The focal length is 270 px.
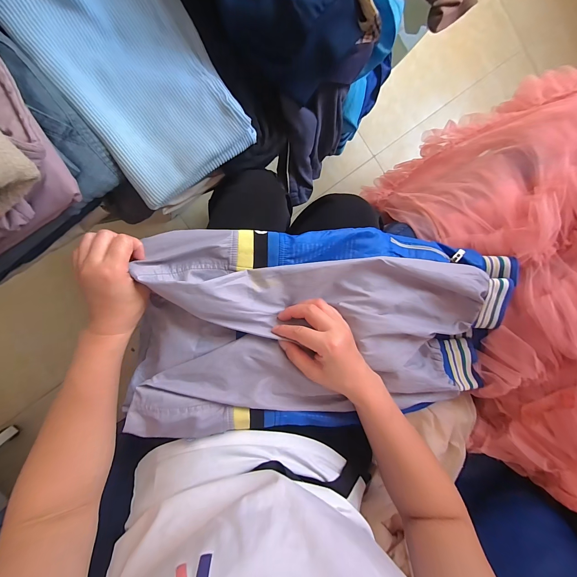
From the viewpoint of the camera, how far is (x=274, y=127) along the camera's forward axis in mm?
388

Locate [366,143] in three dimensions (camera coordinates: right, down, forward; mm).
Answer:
(247, -463, 862)

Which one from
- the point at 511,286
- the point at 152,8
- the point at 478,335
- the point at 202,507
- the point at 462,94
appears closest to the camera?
the point at 202,507

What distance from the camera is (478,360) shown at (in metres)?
0.46

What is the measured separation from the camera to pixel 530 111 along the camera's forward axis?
484 millimetres

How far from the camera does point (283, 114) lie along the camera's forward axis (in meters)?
0.38

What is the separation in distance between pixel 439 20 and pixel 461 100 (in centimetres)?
56.4

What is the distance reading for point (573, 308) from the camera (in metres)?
0.38

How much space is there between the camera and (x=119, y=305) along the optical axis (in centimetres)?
30.0

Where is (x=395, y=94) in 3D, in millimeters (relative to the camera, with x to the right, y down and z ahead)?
(341, -620, 867)

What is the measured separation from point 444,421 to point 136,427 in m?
0.47

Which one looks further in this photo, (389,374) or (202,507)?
(389,374)

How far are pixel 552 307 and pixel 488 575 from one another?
1.122ft

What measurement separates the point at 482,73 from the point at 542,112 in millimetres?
581

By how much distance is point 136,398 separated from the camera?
0.34 m

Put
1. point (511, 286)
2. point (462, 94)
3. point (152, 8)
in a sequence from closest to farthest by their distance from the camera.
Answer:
1. point (152, 8)
2. point (511, 286)
3. point (462, 94)

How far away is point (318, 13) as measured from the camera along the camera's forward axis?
0.30m

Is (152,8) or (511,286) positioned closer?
(152,8)

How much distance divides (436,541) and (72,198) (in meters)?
0.58

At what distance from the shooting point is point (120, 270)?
0.30 metres

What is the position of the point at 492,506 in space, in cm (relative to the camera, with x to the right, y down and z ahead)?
(35.1, 37.5, 46.6)

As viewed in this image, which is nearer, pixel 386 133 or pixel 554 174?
pixel 554 174

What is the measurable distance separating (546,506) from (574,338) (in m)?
0.32
